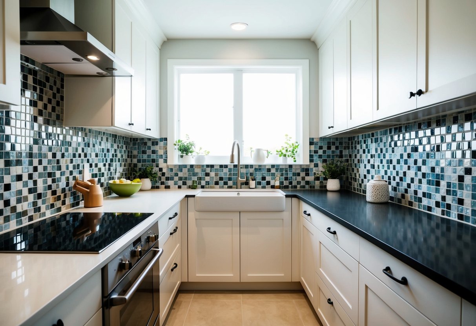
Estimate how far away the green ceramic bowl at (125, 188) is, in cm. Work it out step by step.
Edge pixels: (108, 185), (141, 186)
Real span ≈ 27.0 cm
Apparent span = sqrt((141 - 108)^2 + (186 - 185)^2) = 33 px
Focal length ≈ 270 px
Depth = focal length * real span / apparent span = 270 * 27.0 / 33 = 220.9 cm
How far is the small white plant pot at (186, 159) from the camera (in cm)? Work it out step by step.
Edge pixels: (178, 159), (193, 159)
Real span ≈ 16.0 cm
Apparent span = 193 - 178 = 15 px
Depth = focal length * real span / apparent span = 270 * 16.0 / 15 = 288.0 cm
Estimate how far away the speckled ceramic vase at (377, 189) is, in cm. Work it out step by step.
Edge pixels: (377, 175), (377, 203)
Real span ≈ 20.3 cm
Apparent span = 203 - 175 = 28 px
Depth = focal length * real span / apparent span = 270 * 20.3 / 28 = 195.8 cm
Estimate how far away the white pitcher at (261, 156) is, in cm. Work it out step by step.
Edge pixels: (251, 153), (270, 153)
Real span ≈ 20.1 cm
Apparent span = 270 - 251 = 19 px
Depth = focal length * real span / apparent span = 270 * 20.1 / 19 = 285.6 cm
